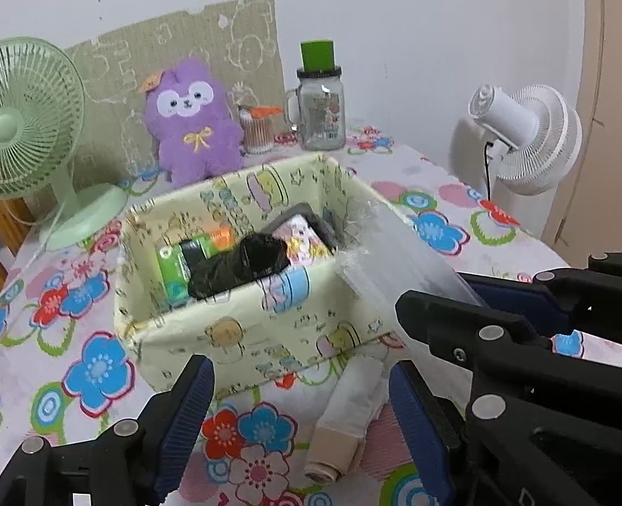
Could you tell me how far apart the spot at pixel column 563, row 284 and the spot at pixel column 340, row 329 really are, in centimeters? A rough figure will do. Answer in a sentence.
A string stretched from the spot at pixel column 563, row 284 to the spot at pixel column 340, row 329 would measure 16 centimeters.

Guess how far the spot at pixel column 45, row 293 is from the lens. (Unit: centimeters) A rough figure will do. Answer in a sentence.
The spot at pixel column 45, row 293 is at a depth of 34 centimeters.

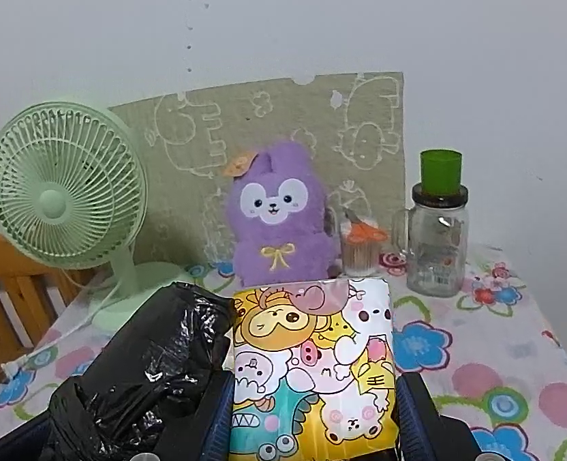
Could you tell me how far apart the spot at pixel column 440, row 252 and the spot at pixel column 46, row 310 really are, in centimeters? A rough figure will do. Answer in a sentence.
A string stretched from the spot at pixel column 440, row 252 to the spot at pixel column 46, row 310 would measure 74 centimeters.

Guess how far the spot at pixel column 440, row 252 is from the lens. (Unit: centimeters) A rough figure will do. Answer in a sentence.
The spot at pixel column 440, row 252 is at a depth of 50 centimeters.

